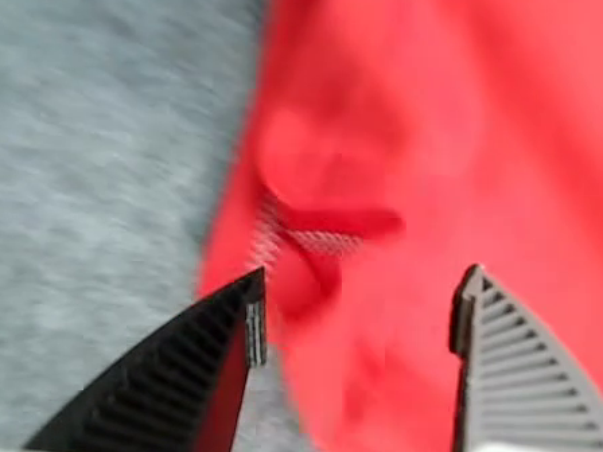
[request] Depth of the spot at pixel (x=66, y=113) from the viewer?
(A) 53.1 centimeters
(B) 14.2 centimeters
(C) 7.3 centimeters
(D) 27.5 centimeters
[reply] (B) 14.2 centimeters
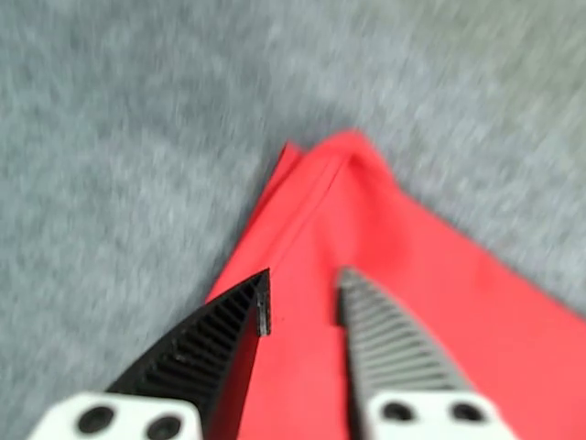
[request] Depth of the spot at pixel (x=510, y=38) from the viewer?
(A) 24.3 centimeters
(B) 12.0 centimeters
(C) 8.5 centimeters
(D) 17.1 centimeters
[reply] (D) 17.1 centimeters
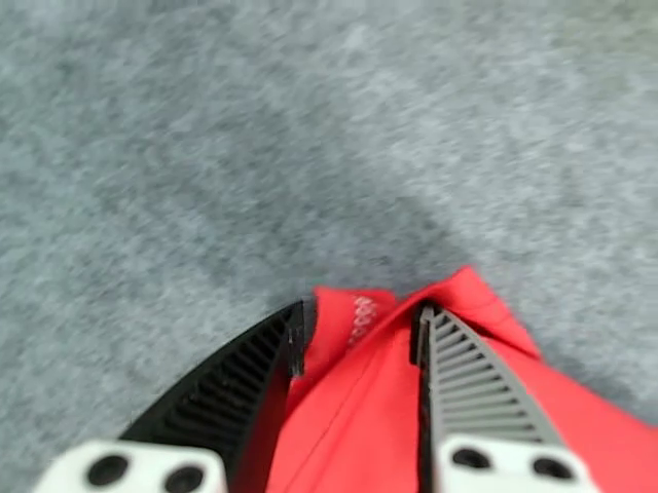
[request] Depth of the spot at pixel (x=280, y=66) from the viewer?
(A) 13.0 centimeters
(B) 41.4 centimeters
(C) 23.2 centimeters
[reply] (A) 13.0 centimeters
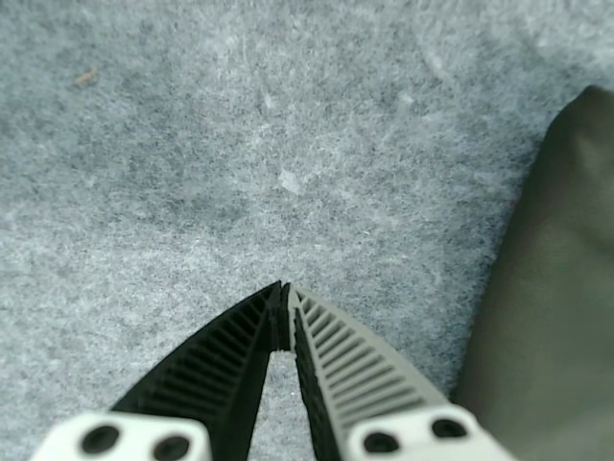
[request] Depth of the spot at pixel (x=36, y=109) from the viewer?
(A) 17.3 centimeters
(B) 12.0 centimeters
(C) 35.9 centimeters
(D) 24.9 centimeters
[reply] (B) 12.0 centimeters
